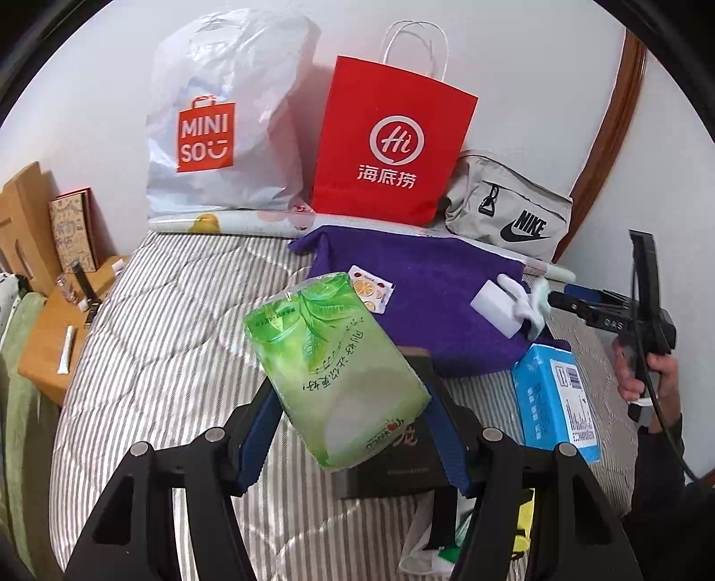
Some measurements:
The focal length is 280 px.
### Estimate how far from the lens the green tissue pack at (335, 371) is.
Along the camera's viewing axis, the green tissue pack at (335, 371) is 10.3 cm out.

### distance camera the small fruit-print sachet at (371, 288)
Along the camera's viewing axis, the small fruit-print sachet at (371, 288) is 34.4 cm out.

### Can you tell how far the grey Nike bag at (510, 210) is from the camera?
From the viewpoint of this photo, the grey Nike bag at (510, 210) is 43.7 cm away.

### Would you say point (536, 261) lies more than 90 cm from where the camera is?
No

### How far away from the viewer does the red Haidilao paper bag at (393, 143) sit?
The red Haidilao paper bag at (393, 143) has a depth from the camera of 36.0 cm.

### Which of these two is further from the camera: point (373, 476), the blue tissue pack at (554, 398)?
In this photo, of point (373, 476) and the blue tissue pack at (554, 398), the more distant one is the blue tissue pack at (554, 398).

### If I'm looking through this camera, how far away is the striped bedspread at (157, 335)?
The distance between the lens and the striped bedspread at (157, 335) is 24.3 cm.

